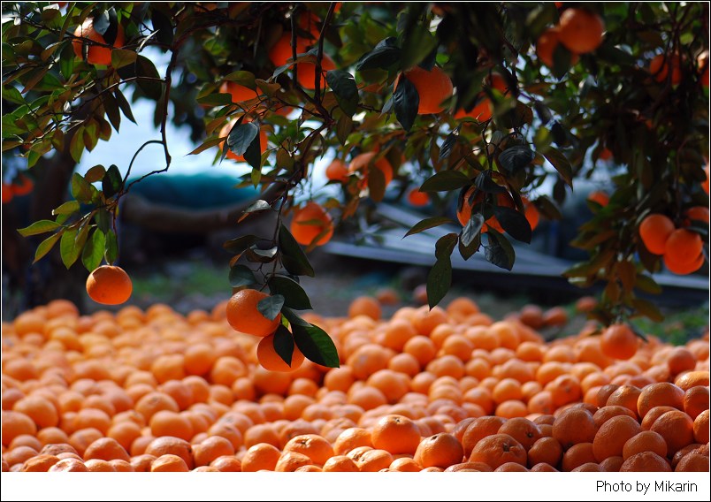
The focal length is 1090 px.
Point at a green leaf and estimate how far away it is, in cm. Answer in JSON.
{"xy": [441, 270], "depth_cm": 133.9}
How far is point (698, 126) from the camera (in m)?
1.965
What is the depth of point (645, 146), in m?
1.895
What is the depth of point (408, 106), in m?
1.287
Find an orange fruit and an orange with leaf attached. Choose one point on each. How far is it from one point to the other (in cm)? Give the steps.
Orange fruit: pixel (498, 451), depth ≈ 158.0 cm
Orange with leaf attached: pixel (250, 314), depth ≈ 133.7 cm
Offset in the image plane ≈ 39.7 cm
Depth offset = 158.0 - 133.7 = 24.3 cm
Distance = √(offset in the image plane² + depth offset²) = √(39.7² + 24.3²) = 46.5 cm
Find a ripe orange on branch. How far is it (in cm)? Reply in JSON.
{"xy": [430, 87], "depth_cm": 133.2}
